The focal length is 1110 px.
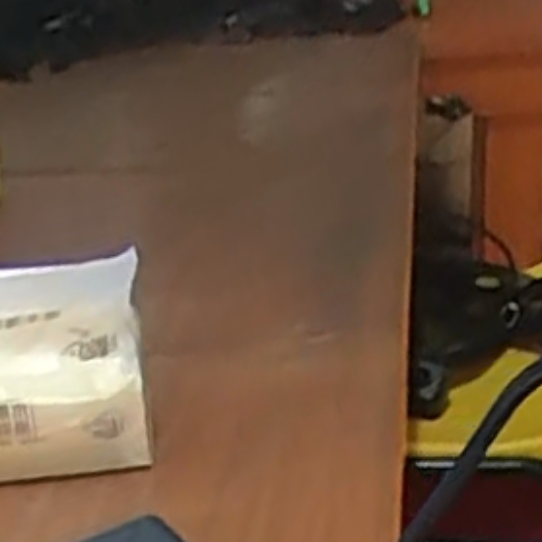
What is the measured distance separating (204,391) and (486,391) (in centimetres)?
47.2

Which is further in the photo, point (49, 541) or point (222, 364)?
point (222, 364)

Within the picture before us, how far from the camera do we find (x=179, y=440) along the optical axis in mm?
591

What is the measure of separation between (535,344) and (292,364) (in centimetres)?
45.9

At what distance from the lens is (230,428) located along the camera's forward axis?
1.989ft

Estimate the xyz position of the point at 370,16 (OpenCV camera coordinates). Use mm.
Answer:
(150, -386, 1724)

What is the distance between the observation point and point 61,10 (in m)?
1.575

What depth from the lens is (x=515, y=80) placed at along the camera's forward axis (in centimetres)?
168.9

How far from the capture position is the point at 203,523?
531 mm

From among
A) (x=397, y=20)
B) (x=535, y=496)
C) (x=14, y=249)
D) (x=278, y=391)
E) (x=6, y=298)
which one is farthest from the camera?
(x=397, y=20)

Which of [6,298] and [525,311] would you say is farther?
[525,311]

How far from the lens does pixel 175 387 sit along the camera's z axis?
64.6cm

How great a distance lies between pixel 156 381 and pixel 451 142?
73.57 inches

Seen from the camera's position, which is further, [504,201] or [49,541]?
[504,201]

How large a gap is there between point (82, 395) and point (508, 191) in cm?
130.7

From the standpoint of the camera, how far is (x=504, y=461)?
0.901m

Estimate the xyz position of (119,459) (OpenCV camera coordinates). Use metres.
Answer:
(-0.079, 0.099, 0.570)

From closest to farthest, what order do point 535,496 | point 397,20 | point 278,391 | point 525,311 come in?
1. point 278,391
2. point 535,496
3. point 525,311
4. point 397,20

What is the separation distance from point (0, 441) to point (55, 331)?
6.3 cm

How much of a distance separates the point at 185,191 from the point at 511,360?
352mm

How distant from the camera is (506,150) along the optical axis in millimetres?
1730

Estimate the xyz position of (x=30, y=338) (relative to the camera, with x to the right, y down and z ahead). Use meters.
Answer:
(-0.125, 0.035, 0.565)

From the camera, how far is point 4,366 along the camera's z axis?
553mm
